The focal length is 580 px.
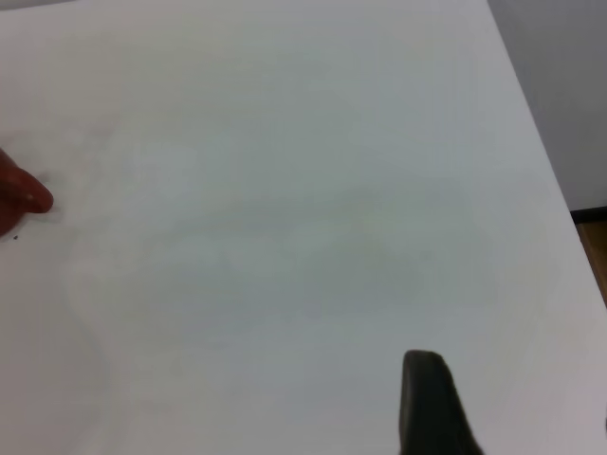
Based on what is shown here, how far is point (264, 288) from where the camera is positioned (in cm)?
46.3

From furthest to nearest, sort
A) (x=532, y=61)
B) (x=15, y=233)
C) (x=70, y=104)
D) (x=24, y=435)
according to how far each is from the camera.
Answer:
1. (x=532, y=61)
2. (x=70, y=104)
3. (x=15, y=233)
4. (x=24, y=435)

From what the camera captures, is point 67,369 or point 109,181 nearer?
point 67,369

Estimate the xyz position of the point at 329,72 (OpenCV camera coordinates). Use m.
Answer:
(0.031, -0.159, 0.574)

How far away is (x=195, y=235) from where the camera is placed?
19.20 inches

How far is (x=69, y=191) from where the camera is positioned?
51.0 centimetres

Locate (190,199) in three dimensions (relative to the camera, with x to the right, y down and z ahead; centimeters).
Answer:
(-9.5, -2.9, 50.5)

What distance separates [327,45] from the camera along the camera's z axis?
0.591 m

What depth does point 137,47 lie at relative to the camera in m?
0.595

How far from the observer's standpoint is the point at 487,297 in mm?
455

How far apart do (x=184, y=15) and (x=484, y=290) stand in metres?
0.416

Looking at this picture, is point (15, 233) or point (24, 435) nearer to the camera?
point (24, 435)

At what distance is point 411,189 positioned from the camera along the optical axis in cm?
50.6

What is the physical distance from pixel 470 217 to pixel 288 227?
6.08 inches

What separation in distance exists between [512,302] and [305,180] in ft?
0.652

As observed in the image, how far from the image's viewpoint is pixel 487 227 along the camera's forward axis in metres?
0.486

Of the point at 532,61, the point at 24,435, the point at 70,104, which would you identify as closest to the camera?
the point at 24,435

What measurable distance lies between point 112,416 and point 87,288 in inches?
4.17

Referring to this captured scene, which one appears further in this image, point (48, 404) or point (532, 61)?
point (532, 61)

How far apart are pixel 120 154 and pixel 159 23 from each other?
0.562 feet

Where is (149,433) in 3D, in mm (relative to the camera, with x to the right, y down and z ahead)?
(-105, 142, 410)

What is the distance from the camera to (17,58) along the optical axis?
0.590 m

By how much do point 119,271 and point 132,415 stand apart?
0.117 metres
